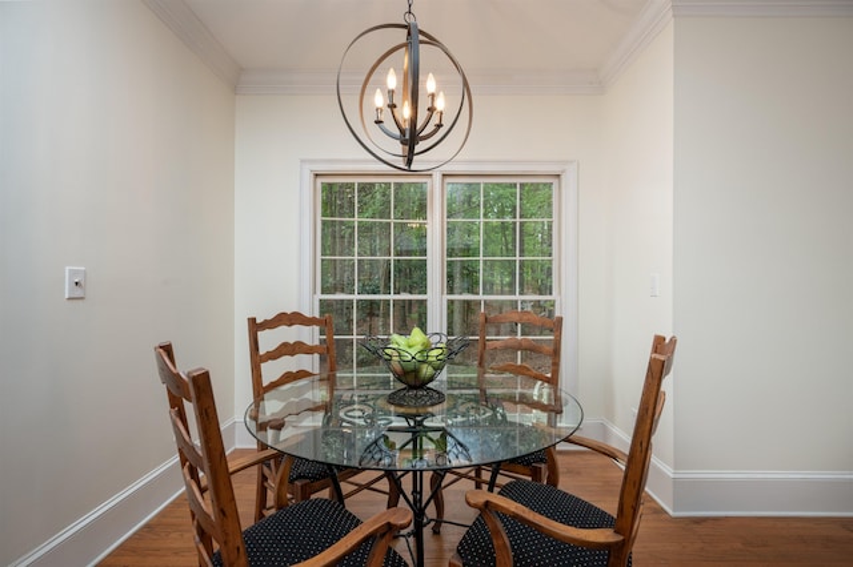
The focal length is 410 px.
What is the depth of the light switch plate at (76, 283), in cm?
177.2
